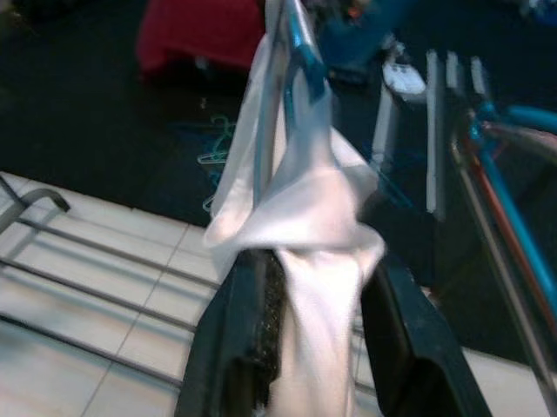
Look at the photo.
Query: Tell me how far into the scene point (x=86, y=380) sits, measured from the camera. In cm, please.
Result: Estimated at 81.0 cm.
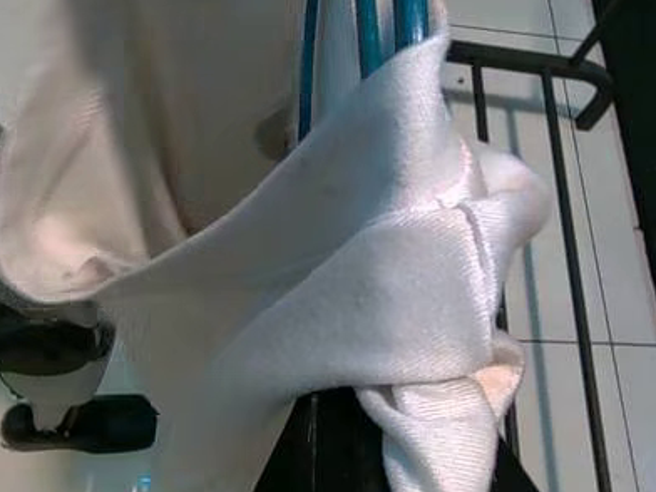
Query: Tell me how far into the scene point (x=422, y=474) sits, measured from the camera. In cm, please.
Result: Estimated at 6.6 cm.
